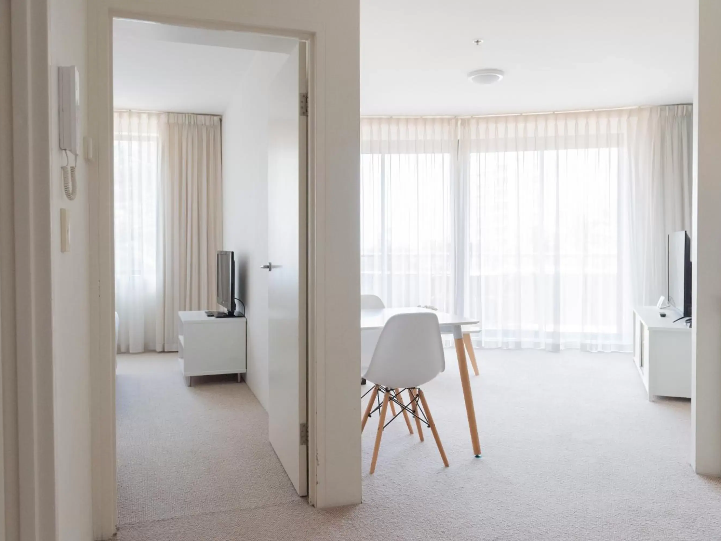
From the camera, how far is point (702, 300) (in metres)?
2.93

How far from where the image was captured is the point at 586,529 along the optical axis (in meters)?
2.38

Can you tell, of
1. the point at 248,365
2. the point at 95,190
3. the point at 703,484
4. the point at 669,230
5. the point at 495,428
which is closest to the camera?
the point at 95,190

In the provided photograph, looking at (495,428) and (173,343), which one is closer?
(495,428)

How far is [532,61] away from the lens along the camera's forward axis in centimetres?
452

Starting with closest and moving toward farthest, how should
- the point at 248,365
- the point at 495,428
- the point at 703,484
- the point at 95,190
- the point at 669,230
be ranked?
the point at 95,190 → the point at 703,484 → the point at 495,428 → the point at 248,365 → the point at 669,230

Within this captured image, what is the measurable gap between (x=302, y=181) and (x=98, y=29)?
1.01m

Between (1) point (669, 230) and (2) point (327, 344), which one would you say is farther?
(1) point (669, 230)

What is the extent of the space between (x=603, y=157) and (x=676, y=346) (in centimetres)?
269

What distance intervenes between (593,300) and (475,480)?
4027 mm

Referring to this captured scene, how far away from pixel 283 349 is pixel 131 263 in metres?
4.01

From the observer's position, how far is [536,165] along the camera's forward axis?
6.45 metres

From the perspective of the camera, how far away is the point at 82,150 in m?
2.03

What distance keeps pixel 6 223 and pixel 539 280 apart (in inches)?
231

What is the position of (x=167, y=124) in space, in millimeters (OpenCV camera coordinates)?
(-2146, -1620, 6348)

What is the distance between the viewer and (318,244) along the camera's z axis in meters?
2.55

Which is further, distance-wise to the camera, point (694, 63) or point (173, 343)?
point (173, 343)

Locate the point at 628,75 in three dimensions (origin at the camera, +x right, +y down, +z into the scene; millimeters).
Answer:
(2263, -1651, 4916)

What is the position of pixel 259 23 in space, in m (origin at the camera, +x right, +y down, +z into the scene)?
(-0.43, -1.05, 2.43)

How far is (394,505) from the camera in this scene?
2.61 metres

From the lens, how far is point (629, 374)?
5.31m

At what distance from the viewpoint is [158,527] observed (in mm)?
2392

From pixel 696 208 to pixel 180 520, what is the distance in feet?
9.48
